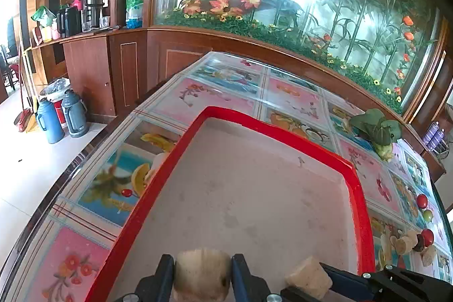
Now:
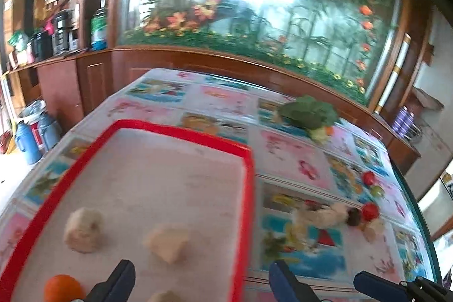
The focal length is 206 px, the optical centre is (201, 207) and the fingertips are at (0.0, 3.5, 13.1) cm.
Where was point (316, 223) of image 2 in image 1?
[398, 250]
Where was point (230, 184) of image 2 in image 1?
[336, 205]
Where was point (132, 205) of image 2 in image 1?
[249, 225]
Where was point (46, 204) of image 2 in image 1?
[130, 222]
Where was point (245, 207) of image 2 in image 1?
[361, 235]
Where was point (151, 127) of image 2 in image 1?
[250, 122]
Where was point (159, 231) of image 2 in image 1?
[307, 266]
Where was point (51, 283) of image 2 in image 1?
out of view
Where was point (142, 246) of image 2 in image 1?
[280, 281]
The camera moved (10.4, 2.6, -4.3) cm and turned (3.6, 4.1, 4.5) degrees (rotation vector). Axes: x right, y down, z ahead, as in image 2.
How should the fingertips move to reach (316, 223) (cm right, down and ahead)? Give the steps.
Match in image 1: (398, 250)
Lens distortion: too large to triangulate
Depth by eye ≈ 23.9 cm
Right of the camera ≈ 15.1 cm
Down from the camera ≈ 2.1 cm
Offset = (right, down, depth) − fingertips = (15.1, 2.1, 23.9) − (0.0, 3.5, 13.1) = (15.1, -1.4, 10.8) cm
Between the fingers? no
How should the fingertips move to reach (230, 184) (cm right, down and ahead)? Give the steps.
Match in image 1: (336, 205)
Lens distortion: too large to triangulate
Depth by eye ≈ 25.2 cm
Right of the camera = (x − centre x) × depth ÷ focal length = (230 − 201) × 25.2 ÷ 206 = 3.5 cm
Down from the camera = (y − centre y) × depth ÷ focal length = (184 − 207) × 25.2 ÷ 206 = -2.8 cm
Offset = (right, down, depth) − fingertips = (3.5, -2.8, 25.2) − (0.0, 3.5, 13.1) = (3.5, -6.3, 12.1) cm
Between the fingers? no
